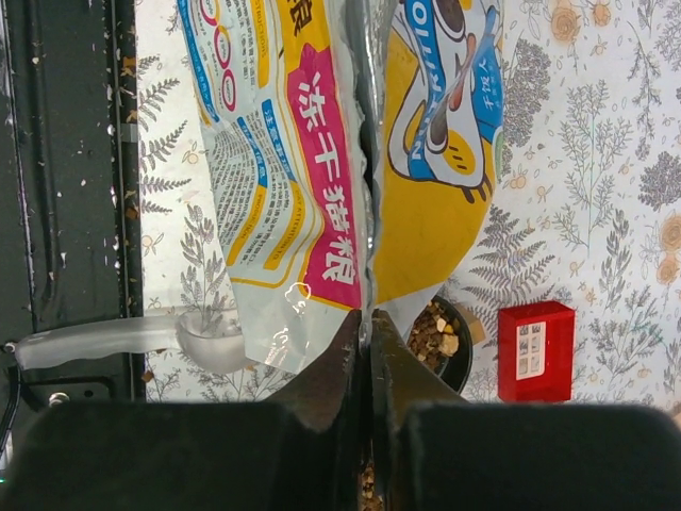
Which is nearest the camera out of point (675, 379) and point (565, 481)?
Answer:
Point (565, 481).
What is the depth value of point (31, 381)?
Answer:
0.364 m.
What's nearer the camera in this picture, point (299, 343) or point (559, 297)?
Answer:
Point (299, 343).
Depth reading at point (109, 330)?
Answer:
0.348 m.
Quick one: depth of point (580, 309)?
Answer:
0.462 m.
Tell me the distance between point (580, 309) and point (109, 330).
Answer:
0.435 m.
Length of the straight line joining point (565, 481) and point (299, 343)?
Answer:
0.137 m.
